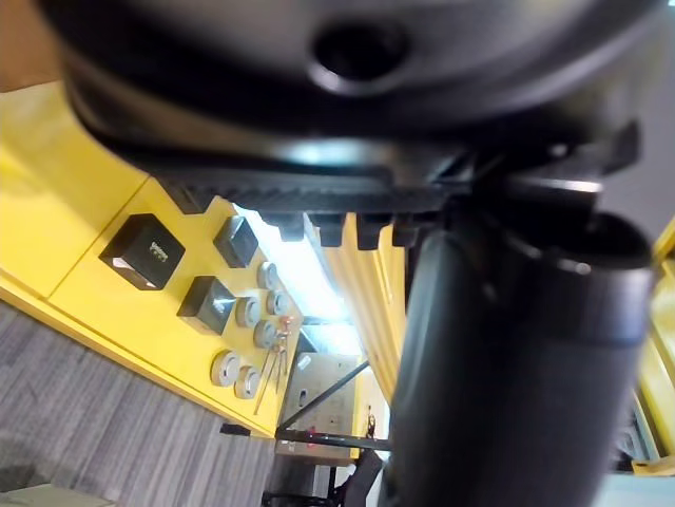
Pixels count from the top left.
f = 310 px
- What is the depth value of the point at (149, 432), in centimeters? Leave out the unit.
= 93.3
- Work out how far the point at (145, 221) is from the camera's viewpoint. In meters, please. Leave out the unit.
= 0.644
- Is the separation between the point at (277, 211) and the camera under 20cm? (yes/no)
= yes
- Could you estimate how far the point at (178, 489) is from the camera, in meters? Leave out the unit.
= 1.035
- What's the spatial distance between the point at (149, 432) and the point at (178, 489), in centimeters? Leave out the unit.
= 26.2
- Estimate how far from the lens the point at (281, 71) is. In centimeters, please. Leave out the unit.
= 4.2
